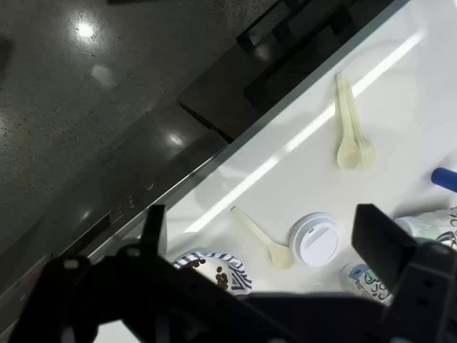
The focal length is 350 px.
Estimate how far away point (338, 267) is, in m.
0.60
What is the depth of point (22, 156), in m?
1.26
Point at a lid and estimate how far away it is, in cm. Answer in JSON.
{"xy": [315, 236], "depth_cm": 54.9}
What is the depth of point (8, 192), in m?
1.29
